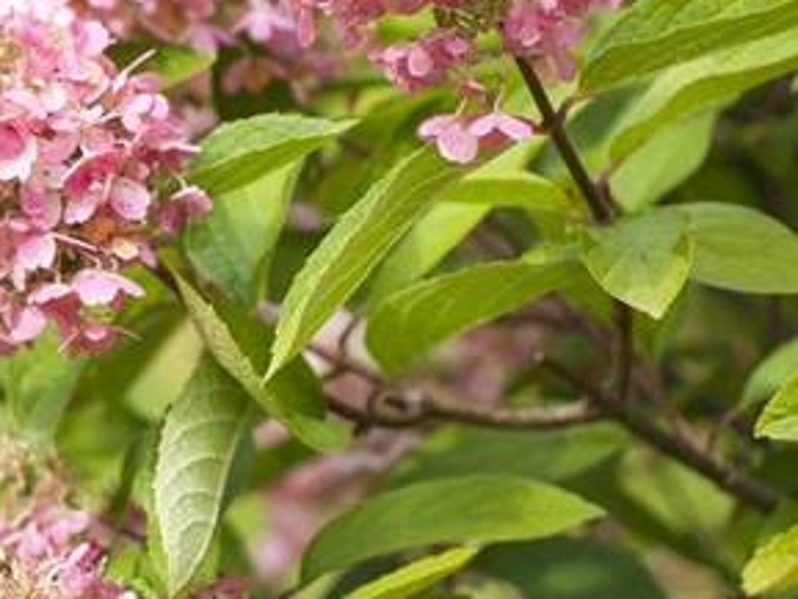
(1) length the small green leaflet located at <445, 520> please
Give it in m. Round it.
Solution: It's about 0.09 m long.
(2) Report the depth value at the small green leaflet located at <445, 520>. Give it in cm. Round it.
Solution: Estimated at 113 cm.
